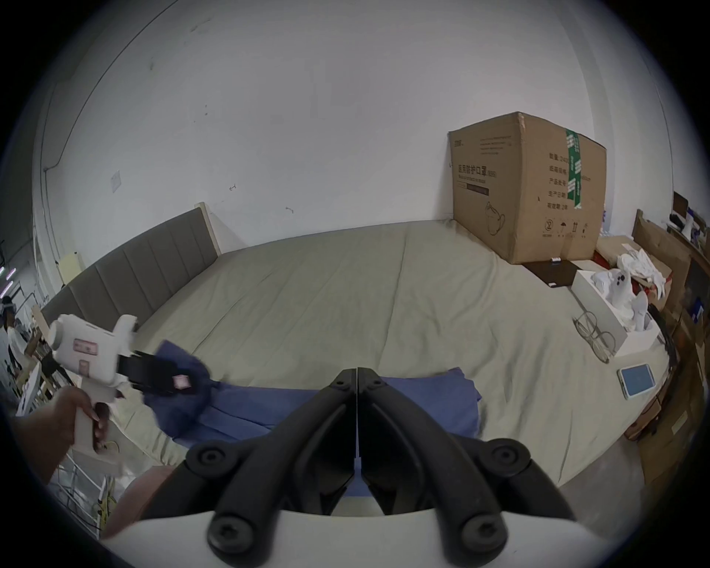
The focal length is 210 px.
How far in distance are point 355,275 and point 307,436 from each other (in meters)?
0.599

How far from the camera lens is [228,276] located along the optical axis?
0.849m

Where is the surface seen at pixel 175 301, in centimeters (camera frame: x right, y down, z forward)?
(-81.8, 7.8, 72.7)

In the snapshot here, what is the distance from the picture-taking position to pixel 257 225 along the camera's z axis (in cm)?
117.3

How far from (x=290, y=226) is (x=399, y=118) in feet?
2.820

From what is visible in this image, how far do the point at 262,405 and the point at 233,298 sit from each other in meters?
0.470

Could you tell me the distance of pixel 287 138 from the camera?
91.3cm

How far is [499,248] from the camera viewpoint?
0.645m

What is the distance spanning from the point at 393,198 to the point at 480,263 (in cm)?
64.6

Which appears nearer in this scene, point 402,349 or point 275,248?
point 402,349

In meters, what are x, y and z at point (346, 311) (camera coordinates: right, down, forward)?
(-0.020, 0.066, 0.500)

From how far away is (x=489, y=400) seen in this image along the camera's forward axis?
0.249 meters

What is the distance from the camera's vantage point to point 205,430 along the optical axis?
24.0cm

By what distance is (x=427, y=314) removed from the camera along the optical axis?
1.476 feet

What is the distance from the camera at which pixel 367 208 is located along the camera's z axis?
1.107 metres

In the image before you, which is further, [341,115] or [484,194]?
[341,115]

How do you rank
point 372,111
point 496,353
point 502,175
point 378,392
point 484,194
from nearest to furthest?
1. point 378,392
2. point 496,353
3. point 502,175
4. point 484,194
5. point 372,111

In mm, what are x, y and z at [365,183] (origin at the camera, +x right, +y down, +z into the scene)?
(59, -537, 1038)

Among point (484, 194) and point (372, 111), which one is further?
point (372, 111)

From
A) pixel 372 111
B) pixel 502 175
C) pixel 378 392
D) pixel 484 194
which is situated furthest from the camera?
pixel 372 111

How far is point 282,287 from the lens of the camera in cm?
65.9

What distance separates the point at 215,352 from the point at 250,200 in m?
0.984

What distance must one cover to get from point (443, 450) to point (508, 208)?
762mm
